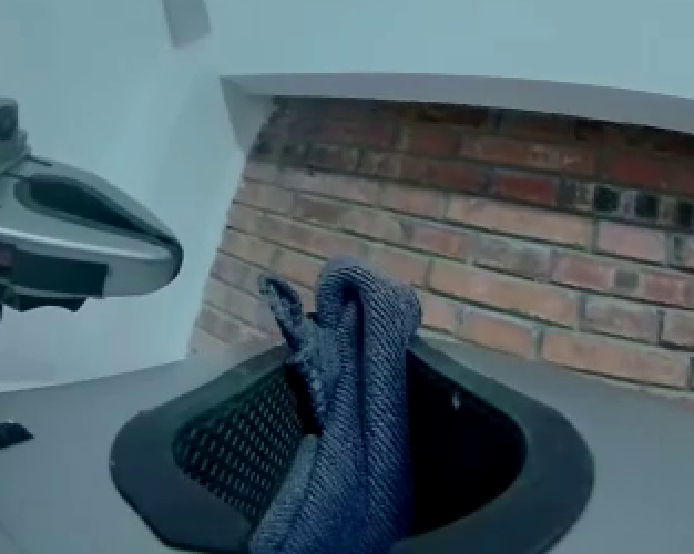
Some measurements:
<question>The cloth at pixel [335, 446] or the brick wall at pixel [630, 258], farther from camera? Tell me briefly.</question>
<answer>The brick wall, by depth.</answer>
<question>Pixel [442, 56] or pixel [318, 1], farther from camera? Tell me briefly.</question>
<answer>Pixel [318, 1], by depth.</answer>
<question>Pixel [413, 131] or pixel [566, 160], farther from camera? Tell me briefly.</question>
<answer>Pixel [413, 131], by depth.</answer>
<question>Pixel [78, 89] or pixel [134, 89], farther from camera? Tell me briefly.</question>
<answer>Pixel [134, 89], by depth.</answer>
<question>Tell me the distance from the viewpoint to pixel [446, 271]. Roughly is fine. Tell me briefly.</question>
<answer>55 centimetres.</answer>
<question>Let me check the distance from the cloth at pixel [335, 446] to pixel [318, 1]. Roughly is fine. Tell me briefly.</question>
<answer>About 75 centimetres apart.</answer>
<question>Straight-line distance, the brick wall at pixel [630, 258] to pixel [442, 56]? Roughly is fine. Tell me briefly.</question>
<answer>My estimate is 44 centimetres.</answer>
